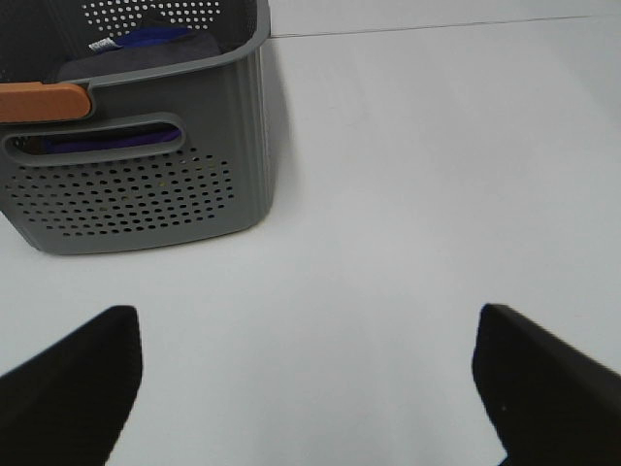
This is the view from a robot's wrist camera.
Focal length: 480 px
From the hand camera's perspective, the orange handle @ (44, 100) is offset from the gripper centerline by 3 centimetres up.
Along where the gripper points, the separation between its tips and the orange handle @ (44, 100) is 19 centimetres.
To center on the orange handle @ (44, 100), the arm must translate left.
